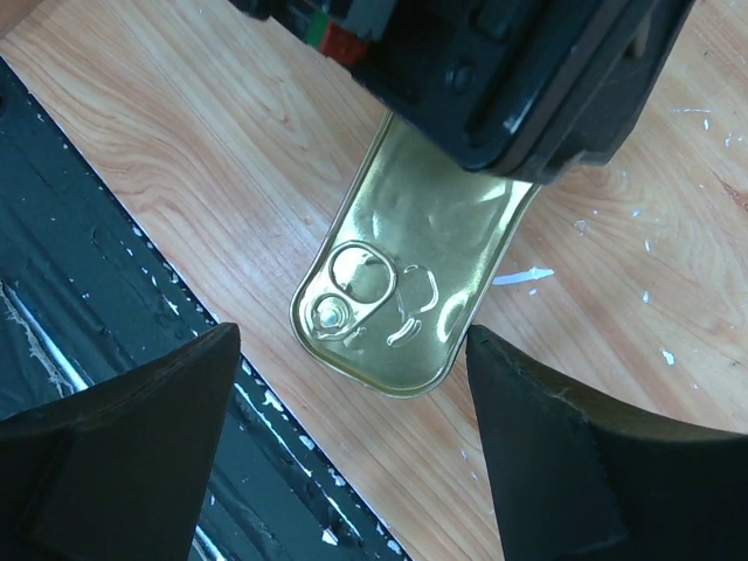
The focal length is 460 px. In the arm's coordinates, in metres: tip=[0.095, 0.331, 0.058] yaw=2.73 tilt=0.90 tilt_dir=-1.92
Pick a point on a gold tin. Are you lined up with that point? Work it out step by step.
Gold tin: pixel (399, 279)
Spot straight below the gripper: (350, 337)
Error right in the picture: about 0.016 m
Error up in the picture: about 0.019 m
Picture right, in the arm's axes = (cos(yaw), sin(yaw)) = (cos(2.73), sin(2.73)) = (-0.916, 0.400)
Picture up, in the arm's axes = (-sin(yaw), cos(yaw)) = (-0.400, -0.916)
Move = error right * picture right + error up * picture up = 0.016 * (-0.916, 0.400) + 0.019 * (-0.400, -0.916) = (-0.022, -0.011) m
Target = tip + move = (0.095, 0.331) + (-0.022, -0.011) = (0.073, 0.320) m
Distance to move = sqrt((-0.022)^2 + (-0.011)^2) = 0.025 m
Lined up (within 0.02 m)? 0.025 >= 0.02, so no
